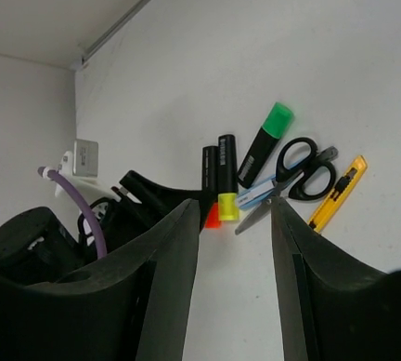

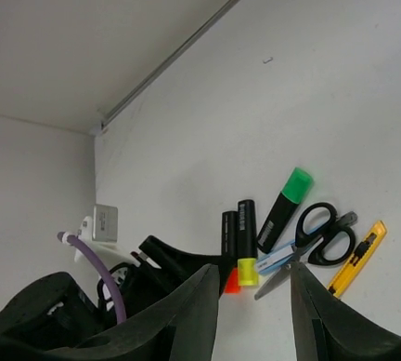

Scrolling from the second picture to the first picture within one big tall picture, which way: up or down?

Down

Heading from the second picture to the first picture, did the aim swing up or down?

Down

